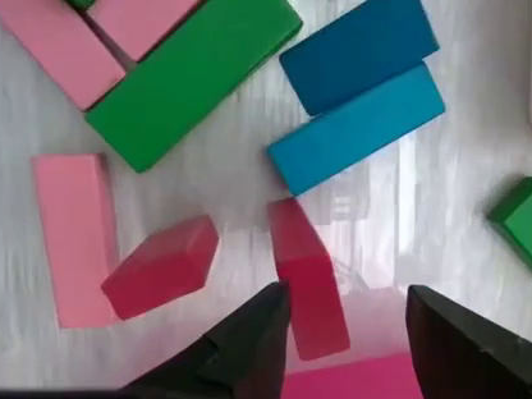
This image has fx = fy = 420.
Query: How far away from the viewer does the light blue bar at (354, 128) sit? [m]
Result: 0.175 meters.
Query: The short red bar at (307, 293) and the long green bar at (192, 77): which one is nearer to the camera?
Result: The short red bar.
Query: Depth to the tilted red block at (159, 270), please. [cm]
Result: 13.2 centimeters.
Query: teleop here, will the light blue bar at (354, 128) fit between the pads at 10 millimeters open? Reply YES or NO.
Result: NO.
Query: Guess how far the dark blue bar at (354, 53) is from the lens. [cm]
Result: 17.2 centimeters.
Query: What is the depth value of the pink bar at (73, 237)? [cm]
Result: 17.3 centimeters.
